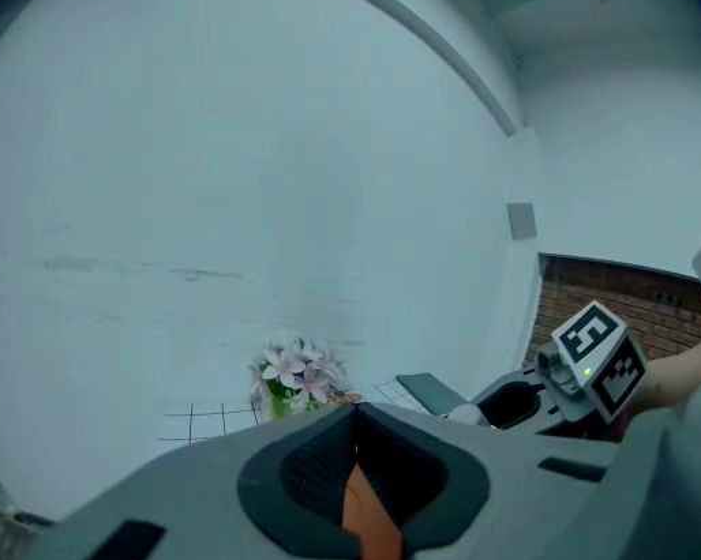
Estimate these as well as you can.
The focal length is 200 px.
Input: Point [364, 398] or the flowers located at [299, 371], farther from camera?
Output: Point [364, 398] is more distant.
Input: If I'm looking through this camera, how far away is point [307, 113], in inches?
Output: Approximately 16.2 in.
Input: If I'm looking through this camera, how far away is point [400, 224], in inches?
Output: Roughly 23.0 in.
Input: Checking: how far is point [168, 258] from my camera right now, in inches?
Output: 12.2 in from the camera.
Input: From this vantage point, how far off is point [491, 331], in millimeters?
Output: Depth: 1026 mm.
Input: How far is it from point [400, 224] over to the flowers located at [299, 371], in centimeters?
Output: I'd say 47.6 cm.
